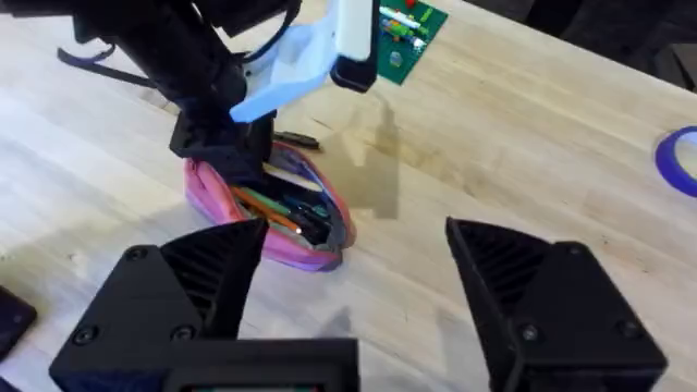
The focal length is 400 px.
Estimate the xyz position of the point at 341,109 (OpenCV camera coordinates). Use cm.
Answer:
(-1.7, -11.6, 57.4)

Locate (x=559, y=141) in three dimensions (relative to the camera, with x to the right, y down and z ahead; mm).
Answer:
(289, -69, 560)

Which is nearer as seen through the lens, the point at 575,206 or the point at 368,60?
the point at 368,60

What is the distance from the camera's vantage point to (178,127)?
0.338 metres

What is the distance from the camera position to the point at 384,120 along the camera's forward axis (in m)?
0.568

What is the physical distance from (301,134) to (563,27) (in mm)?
1376

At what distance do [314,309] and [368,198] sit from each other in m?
0.156

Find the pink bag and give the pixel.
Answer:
(273, 212)

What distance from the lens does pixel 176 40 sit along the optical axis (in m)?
0.261

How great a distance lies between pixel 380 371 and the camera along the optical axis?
0.448 metres

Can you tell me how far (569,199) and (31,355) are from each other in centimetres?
67.7

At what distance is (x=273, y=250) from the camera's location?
44.2 cm

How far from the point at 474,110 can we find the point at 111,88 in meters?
0.529

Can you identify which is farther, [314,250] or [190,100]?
[314,250]

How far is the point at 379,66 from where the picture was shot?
0.599m

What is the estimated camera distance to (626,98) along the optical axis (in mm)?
587

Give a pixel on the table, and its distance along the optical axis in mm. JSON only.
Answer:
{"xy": [523, 143], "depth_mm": 557}

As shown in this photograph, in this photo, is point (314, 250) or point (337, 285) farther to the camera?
point (337, 285)

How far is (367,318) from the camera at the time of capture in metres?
0.469
